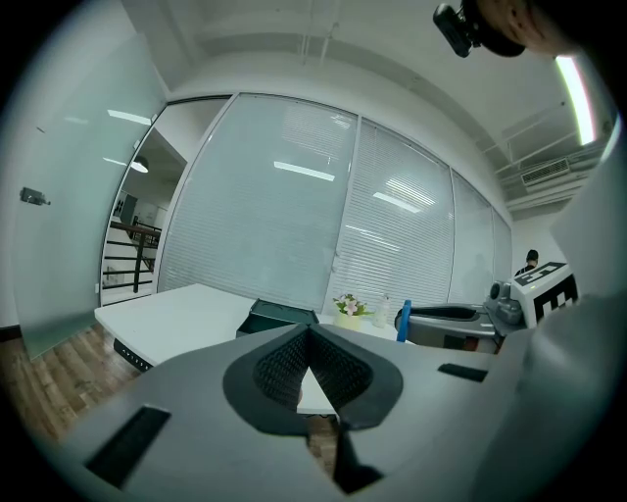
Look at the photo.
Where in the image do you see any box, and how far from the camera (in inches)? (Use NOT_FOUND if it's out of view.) [277, 315], 20.7 inches
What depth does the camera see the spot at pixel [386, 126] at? 42.0 inches
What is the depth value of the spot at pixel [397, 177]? 41.0 inches
